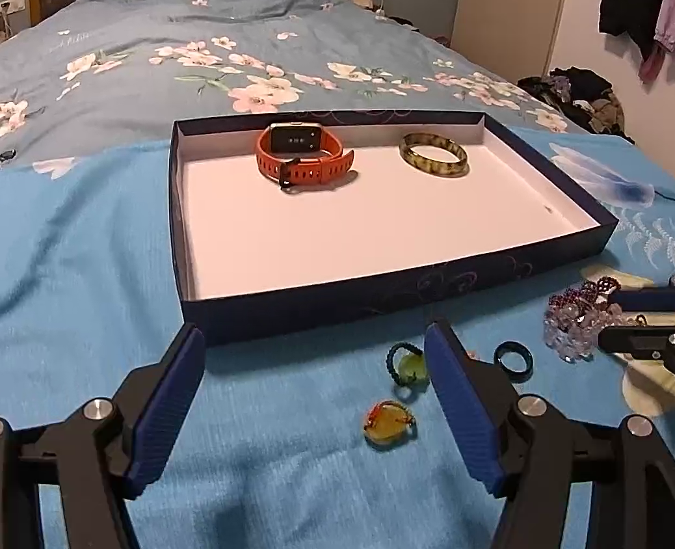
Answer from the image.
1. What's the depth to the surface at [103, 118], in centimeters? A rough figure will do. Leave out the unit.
42
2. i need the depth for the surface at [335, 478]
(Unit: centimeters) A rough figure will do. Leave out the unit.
14
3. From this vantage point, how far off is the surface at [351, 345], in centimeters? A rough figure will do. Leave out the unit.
19
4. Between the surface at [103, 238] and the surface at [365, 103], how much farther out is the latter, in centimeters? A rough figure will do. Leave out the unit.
38
